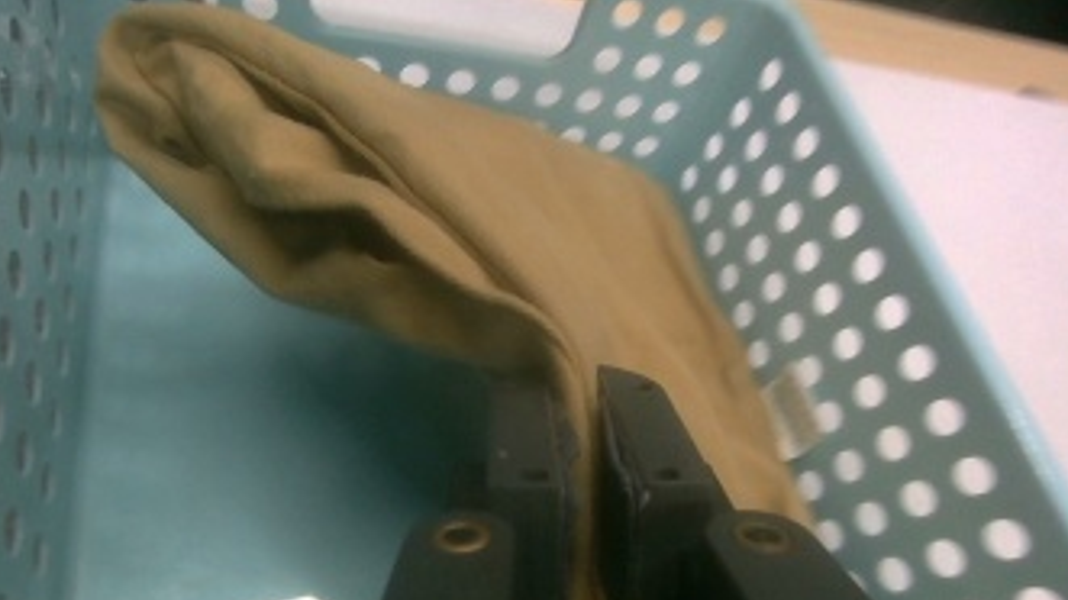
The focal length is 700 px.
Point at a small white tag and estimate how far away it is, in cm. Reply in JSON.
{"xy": [785, 391], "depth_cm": 21.3}
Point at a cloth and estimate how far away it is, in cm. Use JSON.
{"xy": [395, 204], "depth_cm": 10.5}
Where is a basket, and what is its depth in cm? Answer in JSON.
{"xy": [140, 456], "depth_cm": 17.5}
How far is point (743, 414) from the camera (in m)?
0.215
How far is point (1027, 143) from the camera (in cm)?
41.3
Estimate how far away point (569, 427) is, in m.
0.096
